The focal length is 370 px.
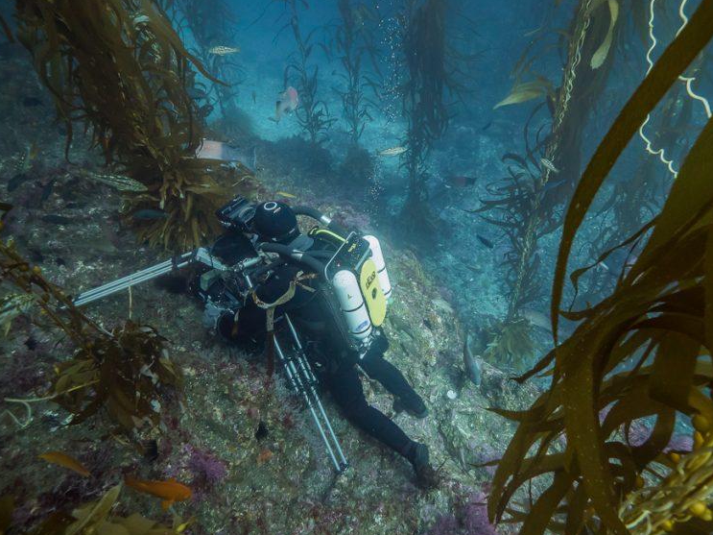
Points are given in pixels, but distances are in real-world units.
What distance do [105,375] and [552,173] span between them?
6215 millimetres

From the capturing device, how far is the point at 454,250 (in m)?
9.54

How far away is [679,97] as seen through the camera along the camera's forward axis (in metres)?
6.87

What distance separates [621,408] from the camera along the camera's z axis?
1.28 metres

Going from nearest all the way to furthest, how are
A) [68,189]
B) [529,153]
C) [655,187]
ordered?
1. [68,189]
2. [529,153]
3. [655,187]

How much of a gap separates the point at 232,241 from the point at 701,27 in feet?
11.1

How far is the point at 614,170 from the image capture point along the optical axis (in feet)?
42.8

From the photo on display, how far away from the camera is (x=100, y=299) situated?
353cm

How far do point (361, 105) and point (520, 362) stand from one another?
55.5 ft

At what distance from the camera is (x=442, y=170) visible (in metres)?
12.5

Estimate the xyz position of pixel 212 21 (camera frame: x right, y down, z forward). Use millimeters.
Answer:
(-5135, -8764, 13488)

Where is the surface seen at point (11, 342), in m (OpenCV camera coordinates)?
(-2.80, 0.61, 3.02)

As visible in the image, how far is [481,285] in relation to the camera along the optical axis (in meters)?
8.69

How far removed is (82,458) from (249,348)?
1.48m

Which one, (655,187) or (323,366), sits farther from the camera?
(655,187)

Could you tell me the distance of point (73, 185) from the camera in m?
4.81

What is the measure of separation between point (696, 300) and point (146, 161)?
188 inches

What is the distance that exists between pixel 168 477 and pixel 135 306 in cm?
178

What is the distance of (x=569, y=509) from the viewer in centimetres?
141

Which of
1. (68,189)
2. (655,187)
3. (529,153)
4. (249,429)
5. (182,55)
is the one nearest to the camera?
(249,429)

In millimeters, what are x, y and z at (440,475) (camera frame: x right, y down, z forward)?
(827, 2038, 3512)

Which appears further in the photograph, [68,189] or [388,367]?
[68,189]

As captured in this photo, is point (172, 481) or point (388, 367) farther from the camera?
point (388, 367)
